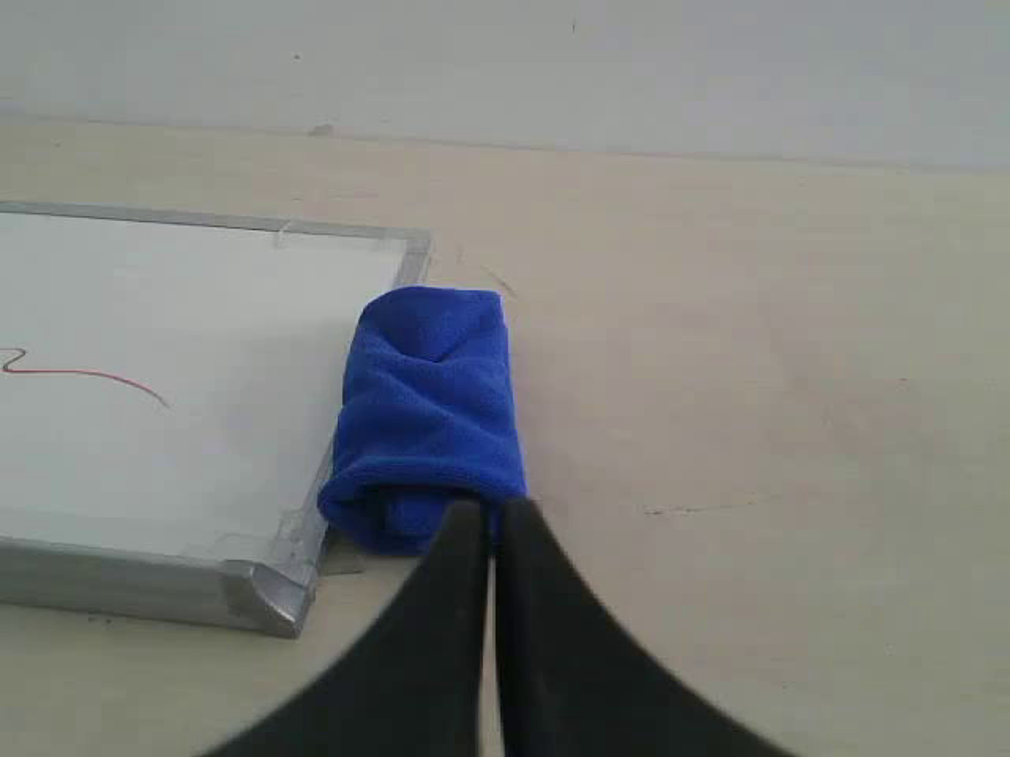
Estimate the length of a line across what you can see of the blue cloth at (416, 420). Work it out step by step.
Physical size ~ 7.9 cm
Edge pixels: (337, 430), (514, 408)
Apparent size = sqrt((514 - 337)**2 + (430 - 408)**2) = 178 px
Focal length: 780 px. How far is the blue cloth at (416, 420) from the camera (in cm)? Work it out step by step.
Depth = focal length * physical size / apparent size = 780 * 7.9 / 178 = 34.6 cm
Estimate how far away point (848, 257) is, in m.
0.528
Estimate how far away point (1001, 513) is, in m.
0.351
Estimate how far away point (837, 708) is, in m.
0.279
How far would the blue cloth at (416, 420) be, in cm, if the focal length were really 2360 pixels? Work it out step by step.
Depth = focal length * physical size / apparent size = 2360 * 7.9 / 178 = 104.7 cm
